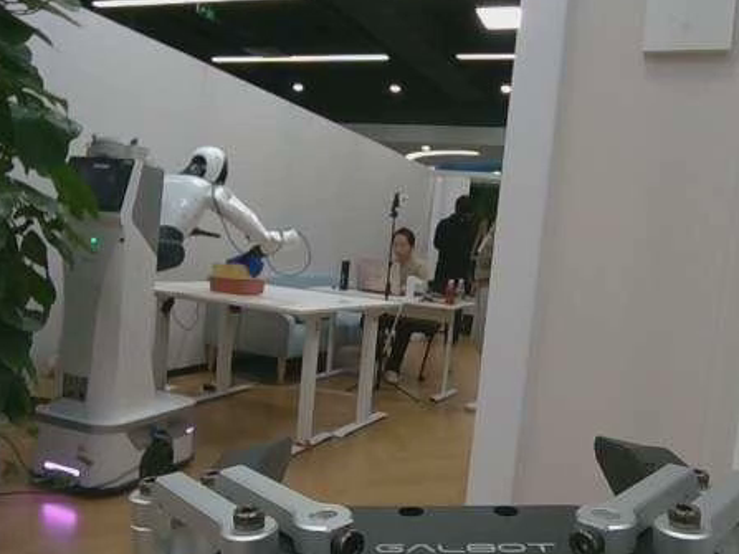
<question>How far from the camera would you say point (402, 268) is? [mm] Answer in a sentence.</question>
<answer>In this image, the depth of point (402, 268) is roughly 4536 mm.</answer>
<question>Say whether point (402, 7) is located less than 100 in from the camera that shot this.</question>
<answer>no</answer>
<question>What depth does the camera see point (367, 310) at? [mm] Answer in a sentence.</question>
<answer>Along the camera's viewing axis, point (367, 310) is 3697 mm out.</answer>
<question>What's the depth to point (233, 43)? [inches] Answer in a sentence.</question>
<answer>Looking through the camera, point (233, 43) is about 287.9 in away.</answer>
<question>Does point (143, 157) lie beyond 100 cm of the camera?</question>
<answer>yes</answer>
